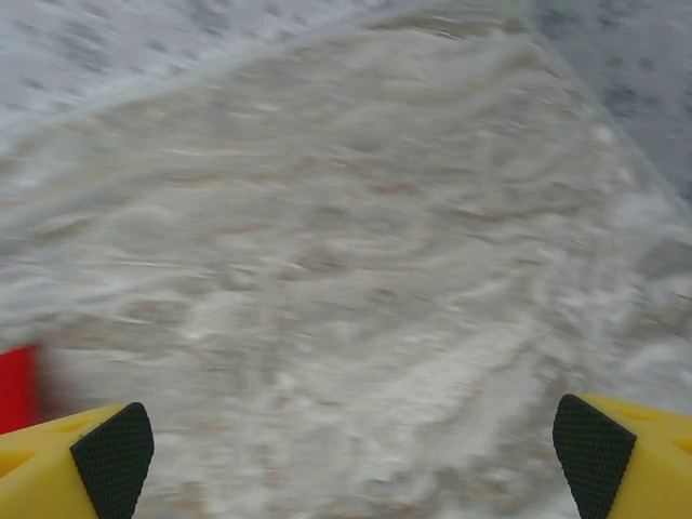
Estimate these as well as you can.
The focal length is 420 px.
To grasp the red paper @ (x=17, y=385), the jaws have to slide left.
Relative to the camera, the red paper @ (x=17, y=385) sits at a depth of 27.2 cm.
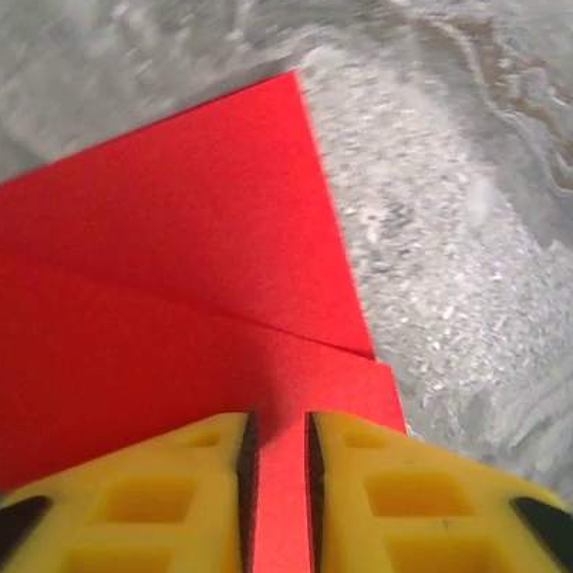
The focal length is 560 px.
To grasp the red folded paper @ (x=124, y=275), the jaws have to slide left.
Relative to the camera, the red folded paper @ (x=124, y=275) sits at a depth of 7.6 cm.
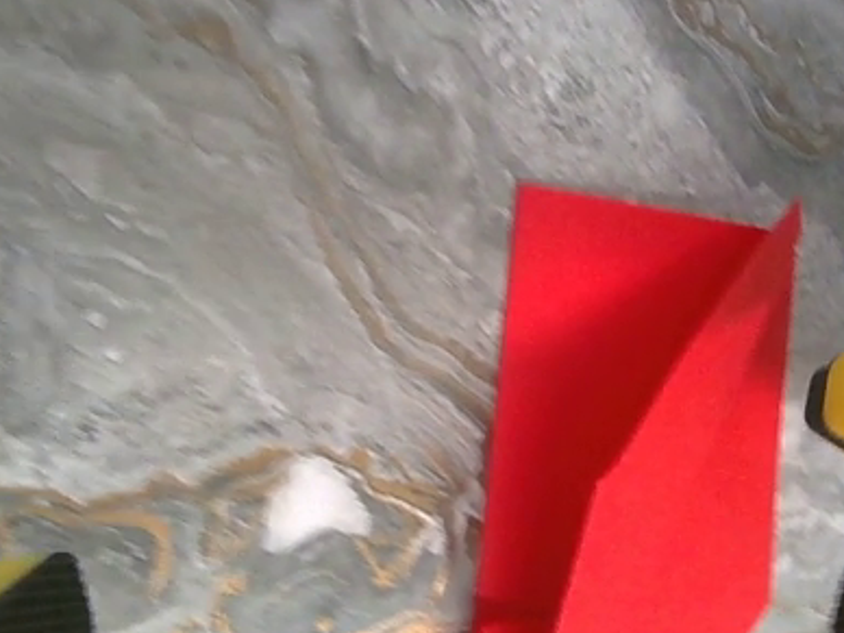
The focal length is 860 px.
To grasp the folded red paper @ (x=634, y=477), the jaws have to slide right.
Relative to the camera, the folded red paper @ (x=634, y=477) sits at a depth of 17.8 cm.
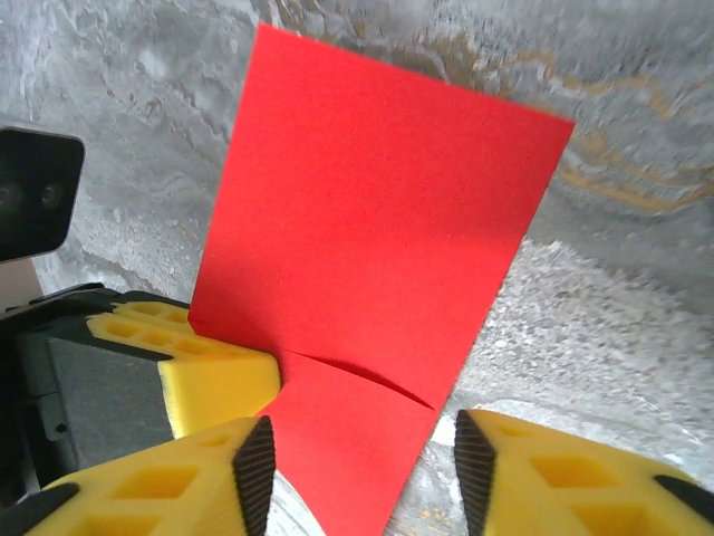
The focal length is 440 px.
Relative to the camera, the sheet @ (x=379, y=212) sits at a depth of 13.1 cm.
